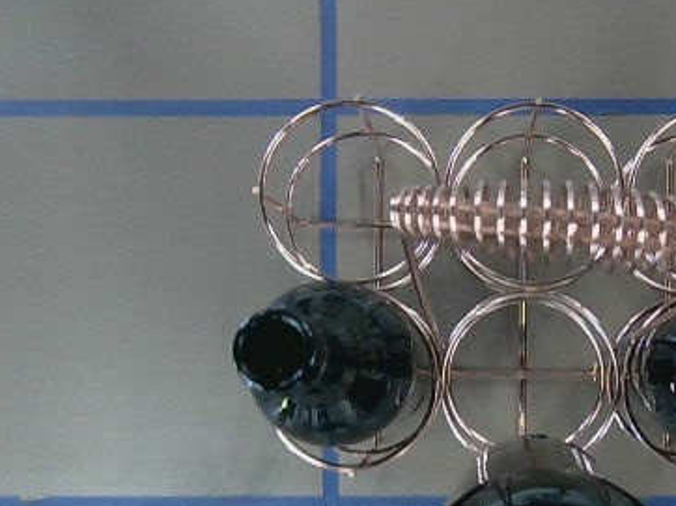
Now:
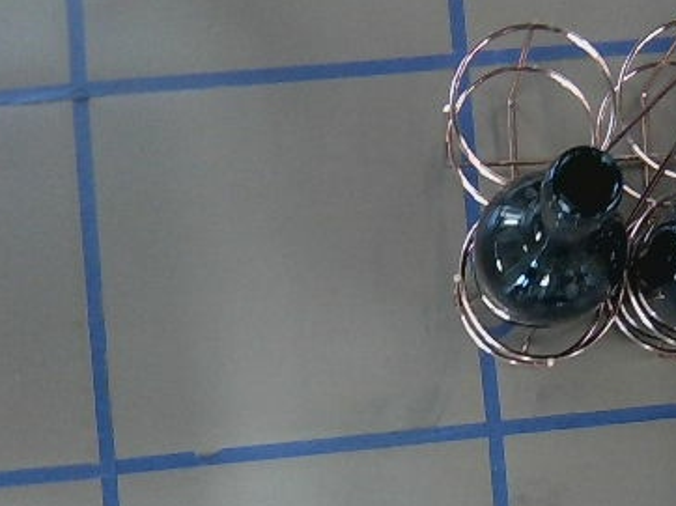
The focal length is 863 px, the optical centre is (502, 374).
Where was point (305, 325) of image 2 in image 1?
[142, 377]
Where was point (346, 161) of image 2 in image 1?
[199, 207]
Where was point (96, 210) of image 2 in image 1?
out of view
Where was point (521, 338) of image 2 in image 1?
hidden
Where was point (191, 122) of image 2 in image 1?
[40, 152]
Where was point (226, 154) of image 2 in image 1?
[74, 188]
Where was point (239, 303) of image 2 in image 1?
[76, 347]
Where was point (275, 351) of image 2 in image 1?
[109, 401]
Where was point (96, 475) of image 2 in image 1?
out of view
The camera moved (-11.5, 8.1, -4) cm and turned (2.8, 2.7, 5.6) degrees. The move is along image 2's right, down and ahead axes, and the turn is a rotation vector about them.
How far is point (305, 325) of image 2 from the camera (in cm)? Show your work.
In image 1: (142, 377)
Lens distortion: small
With the camera's turn undone = (142, 377) rotated by (-2.8, -2.7, -5.6) degrees = (97, 458)
Shift in x = 97 − 305 = -208 px
Pixels from centre = 97 − 502 = -405 px
Depth = (focal length × move right − pixels from centre × move ahead) / shift = (863 × (-11.5) − (-405) × (-4)) / (-208) = (-9924.5 − 1620) / (-208) = -11544.5 / (-208) = 55.5 cm
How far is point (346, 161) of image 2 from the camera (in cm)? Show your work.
In image 1: (199, 207)
Lens distortion: small
With the camera's turn undone = (199, 207) rotated by (-2.8, -2.7, -5.6) degrees = (142, 280)
Shift in x = 142 − 346 = -204 px
Pixels from centre = 142 − 502 = -360 px
Depth = (focal length × move right − pixels from centre × move ahead) / shift = (863 × (-11.5) − (-360) × (-4)) / (-204) = (-9924.5 − 1440) / (-204) = -11364.5 / (-204) = 55.7 cm
